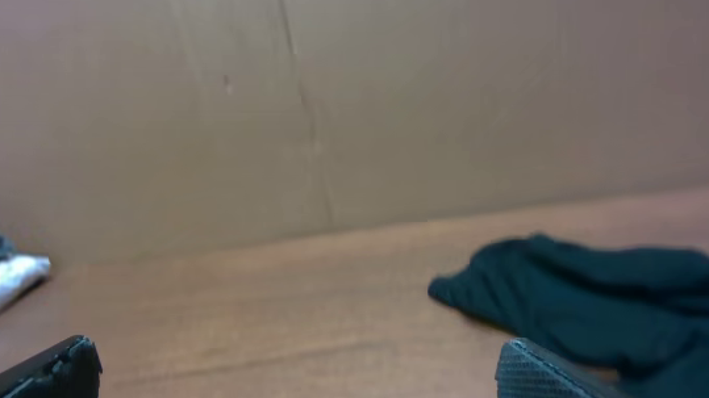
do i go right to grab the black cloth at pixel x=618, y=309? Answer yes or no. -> Yes.
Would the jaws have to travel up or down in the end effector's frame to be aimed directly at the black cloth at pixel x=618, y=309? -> Down.
